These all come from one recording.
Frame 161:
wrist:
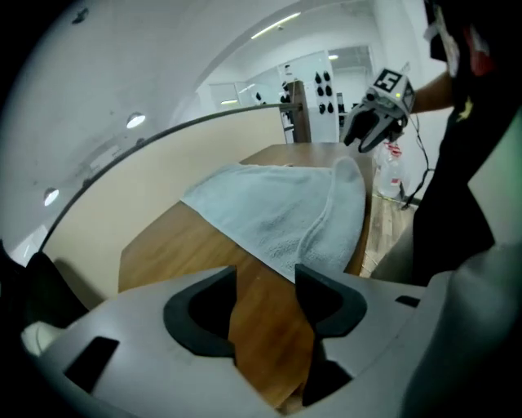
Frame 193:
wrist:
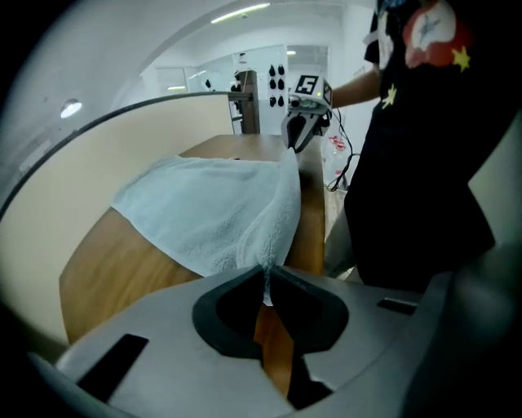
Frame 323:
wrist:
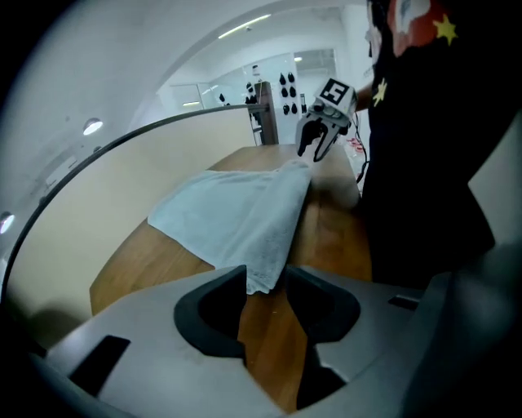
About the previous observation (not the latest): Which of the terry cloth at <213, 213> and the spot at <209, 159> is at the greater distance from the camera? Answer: spot at <209, 159>
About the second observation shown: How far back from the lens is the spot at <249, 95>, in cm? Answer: 99.1
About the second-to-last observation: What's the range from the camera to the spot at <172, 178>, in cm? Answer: 30.4
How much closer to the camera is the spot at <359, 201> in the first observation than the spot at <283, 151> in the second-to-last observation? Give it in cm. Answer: 21.3
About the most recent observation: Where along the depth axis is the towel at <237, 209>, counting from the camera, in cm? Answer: 27.0
